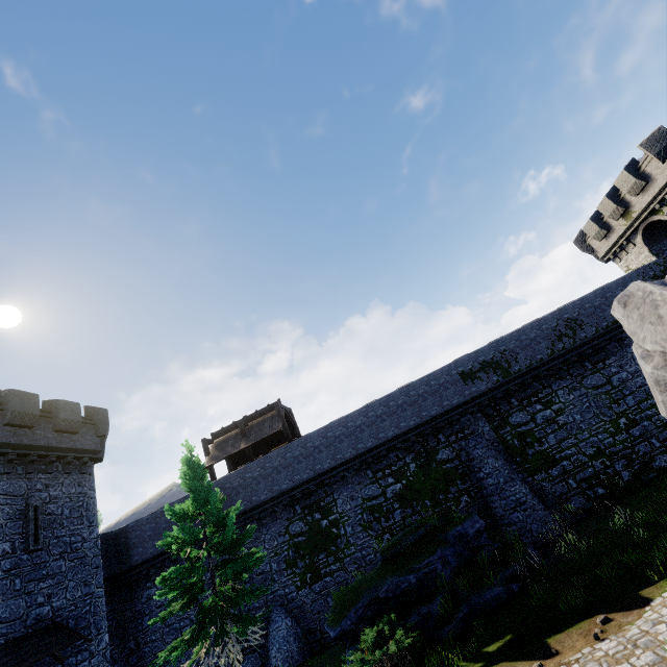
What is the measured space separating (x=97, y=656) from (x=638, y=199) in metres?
42.3

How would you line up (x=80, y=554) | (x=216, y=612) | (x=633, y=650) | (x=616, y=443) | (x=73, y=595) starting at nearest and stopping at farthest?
(x=633, y=650), (x=216, y=612), (x=73, y=595), (x=80, y=554), (x=616, y=443)

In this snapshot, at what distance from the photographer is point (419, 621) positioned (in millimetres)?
12375

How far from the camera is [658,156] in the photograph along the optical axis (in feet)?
69.8

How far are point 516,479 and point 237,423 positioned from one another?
19015 millimetres

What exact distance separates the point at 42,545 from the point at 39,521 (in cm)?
109

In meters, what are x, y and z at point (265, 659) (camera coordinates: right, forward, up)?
(-3.75, 18.34, -17.91)

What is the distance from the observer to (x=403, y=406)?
21.4 metres

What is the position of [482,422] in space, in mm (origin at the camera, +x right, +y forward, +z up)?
(9136, 20516, -5482)

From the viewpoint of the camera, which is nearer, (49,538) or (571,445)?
(49,538)

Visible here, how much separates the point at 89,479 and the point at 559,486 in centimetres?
2683

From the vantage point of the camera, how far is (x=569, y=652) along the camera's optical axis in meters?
8.59

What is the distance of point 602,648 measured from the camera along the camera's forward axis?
802 cm

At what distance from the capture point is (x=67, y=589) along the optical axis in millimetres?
15828

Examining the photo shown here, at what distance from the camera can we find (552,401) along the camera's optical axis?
20094 millimetres

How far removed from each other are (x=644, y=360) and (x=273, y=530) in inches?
872

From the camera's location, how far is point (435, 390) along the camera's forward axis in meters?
21.4

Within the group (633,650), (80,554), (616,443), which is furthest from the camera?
(616,443)

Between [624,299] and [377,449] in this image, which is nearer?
[624,299]

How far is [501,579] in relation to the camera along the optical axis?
12984 mm

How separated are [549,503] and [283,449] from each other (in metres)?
15.6

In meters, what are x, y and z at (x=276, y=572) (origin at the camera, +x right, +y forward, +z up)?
(-3.38, 19.83, -14.22)

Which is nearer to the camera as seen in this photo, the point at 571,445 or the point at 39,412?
the point at 39,412
